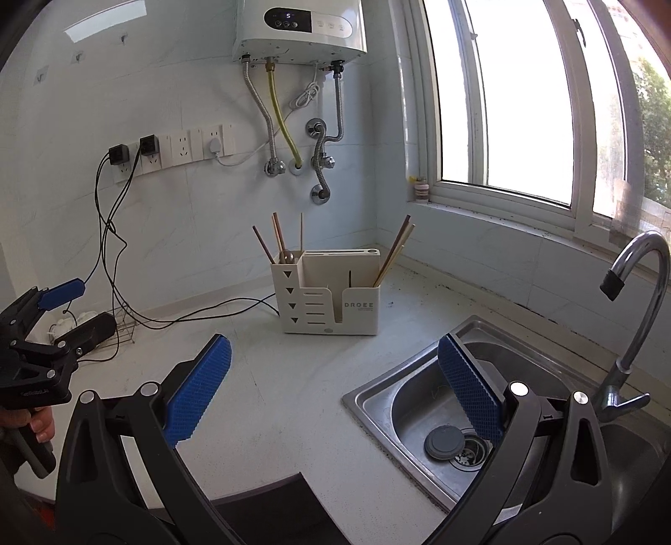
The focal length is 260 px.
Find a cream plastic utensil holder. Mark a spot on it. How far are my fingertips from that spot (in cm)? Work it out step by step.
Where the fingertips would meet: pixel (335, 336), depth ≈ 12.9 cm
Cream plastic utensil holder: pixel (308, 305), depth ≈ 51.5 cm
Ahead = object depth - fingertip depth = 51.5 - 12.9 = 38.6 cm
Right of the fingertips ≈ -5.1 cm
Down from the fingertips ≈ 4.5 cm
Total distance = √(ahead² + right² + down²) = √(38.6² + (-5.1)² + 4.5²) = 39.2 cm
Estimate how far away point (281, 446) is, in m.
0.302
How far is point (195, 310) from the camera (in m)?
0.660
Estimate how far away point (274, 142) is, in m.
0.623
